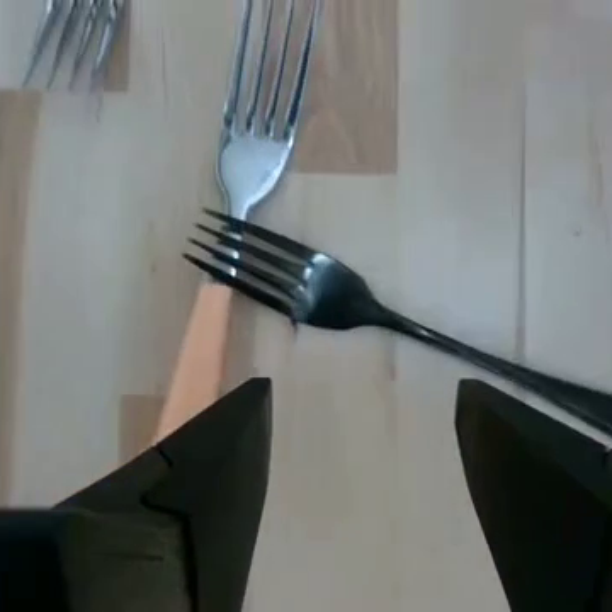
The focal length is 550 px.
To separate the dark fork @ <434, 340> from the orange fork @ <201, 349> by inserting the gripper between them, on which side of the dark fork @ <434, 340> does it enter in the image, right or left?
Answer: left
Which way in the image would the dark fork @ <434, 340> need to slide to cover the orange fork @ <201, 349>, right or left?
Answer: left
